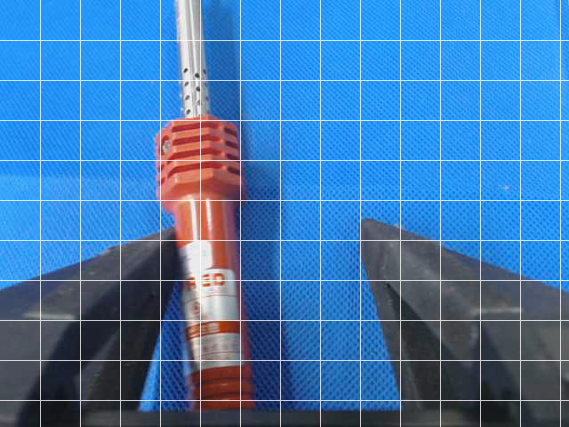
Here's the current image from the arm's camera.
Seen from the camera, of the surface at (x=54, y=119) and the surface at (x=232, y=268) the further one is the surface at (x=54, y=119).
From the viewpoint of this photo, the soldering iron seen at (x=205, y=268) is 13.0 cm away.
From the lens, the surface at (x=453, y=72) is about 16.1 cm away.
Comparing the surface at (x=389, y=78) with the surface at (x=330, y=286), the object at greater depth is the surface at (x=389, y=78).
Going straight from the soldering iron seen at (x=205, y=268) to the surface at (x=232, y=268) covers 0.6 cm.
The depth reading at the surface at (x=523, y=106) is 15.4 cm.
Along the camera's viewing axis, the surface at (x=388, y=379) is 13.4 cm out.
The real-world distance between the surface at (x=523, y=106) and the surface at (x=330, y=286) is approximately 7.1 cm.
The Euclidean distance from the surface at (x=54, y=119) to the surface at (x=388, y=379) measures 12.1 cm.
